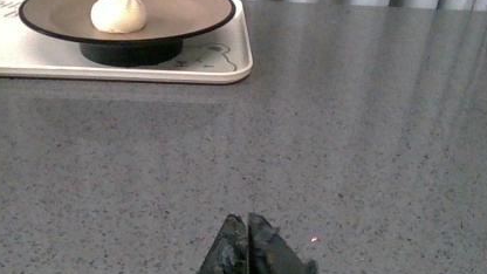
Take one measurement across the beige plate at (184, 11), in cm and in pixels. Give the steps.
True size: about 21.7 cm
Opposite edges: (19, 11), (234, 11)
Size in the image = 234 - 19 = 215 px
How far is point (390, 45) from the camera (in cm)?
55.6
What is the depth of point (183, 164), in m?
0.33
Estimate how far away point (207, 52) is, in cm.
51.0
